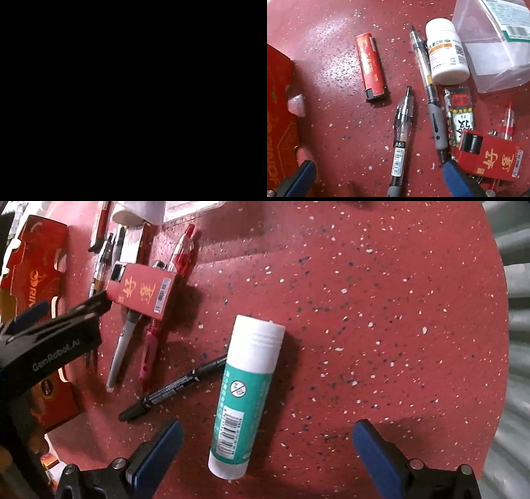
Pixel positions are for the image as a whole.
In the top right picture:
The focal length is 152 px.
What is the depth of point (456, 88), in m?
0.12
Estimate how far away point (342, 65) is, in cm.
15.3
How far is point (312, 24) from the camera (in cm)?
17.7
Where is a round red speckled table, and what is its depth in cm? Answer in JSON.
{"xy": [334, 53], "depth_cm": 15.8}
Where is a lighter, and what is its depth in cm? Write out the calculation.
Location: (371, 66)
Endpoints: (361, 69), (381, 65)
Size in pixels = √((381 − 361)² + (69 − 65)²) = 20 px
Real size ≈ 1.9 cm
Depth = focal length × real size / size in pixels = 152 × 1.9 / 20 = 14.4 cm
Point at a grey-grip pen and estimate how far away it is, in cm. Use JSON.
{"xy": [399, 154], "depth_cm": 11.9}
